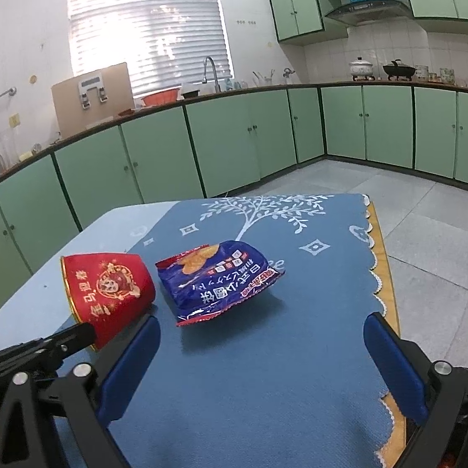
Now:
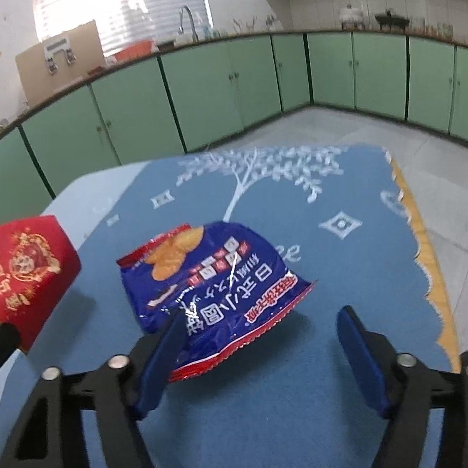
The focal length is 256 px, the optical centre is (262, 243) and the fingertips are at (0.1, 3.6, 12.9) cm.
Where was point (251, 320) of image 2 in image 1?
[244, 295]
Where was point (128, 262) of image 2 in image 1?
[164, 264]
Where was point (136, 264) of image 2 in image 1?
[170, 265]
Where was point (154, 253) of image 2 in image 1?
[184, 259]
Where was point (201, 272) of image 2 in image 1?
[216, 268]
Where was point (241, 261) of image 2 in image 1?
[242, 263]
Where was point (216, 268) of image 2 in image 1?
[226, 266]
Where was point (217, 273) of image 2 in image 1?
[226, 270]
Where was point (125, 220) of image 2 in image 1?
[159, 242]
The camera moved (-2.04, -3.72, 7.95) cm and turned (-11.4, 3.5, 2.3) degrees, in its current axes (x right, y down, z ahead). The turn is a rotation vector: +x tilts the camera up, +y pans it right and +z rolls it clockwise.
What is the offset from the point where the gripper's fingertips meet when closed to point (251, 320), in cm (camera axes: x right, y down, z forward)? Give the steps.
Match in image 1: (244, 295)
Lens distortion: small
With the camera's turn undone = (244, 295) rotated by (11.4, -3.5, -2.3) degrees = (230, 244)
Parallax in y = 244 - 320 = -76 px
Pixels from centre = 244 - 243 = 1 px
Depth = (focal length * move down - pixels from centre * move ahead) / parallax = (256 * (-3.72) - 1 * 7.95) / (-76) = (-952.32 - 7.95) / (-76) = -960.27 / (-76) = 12.6 cm
Right of the camera = (x - centre x) * depth / focal length = (251 - 262) * 12.6 / 256 = -0.5 cm
Down from the camera = (y - centre y) * depth / focal length = (320 - 243) * 12.6 / 256 = 3.8 cm
From the fingertips = (right, down, depth) - fingertips = (-0.5, 3.8, 12.6) - (0.1, 3.6, 12.9) = (-0.6, 0.2, -0.3) cm
Between the fingers? yes
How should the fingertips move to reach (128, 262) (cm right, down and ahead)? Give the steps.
Match in image 1: (164, 264)
Lens distortion: noticeable, but triangulation still works here
With the camera's turn undone = (164, 264) rotated by (11.4, -3.5, -2.3) degrees = (145, 217)
Parallax in y = 217 - 262 = -45 px
Pixels from centre = 217 - 243 = -26 px
Depth = (focal length * move down - pixels from centre * move ahead) / parallax = (256 * (-3.72) - (-26) * 7.95) / (-45) = (-952.32 - (-206.7)) / (-45) = -745.62 / (-45) = 16.6 cm
Right of the camera: about -9.7 cm
Down from the camera: about 1.4 cm
From the fingertips = (right, down, depth) - fingertips = (-9.7, 1.4, 16.6) - (0.1, 3.6, 12.9) = (-9.8, -2.2, 3.7) cm
Between the fingers? no
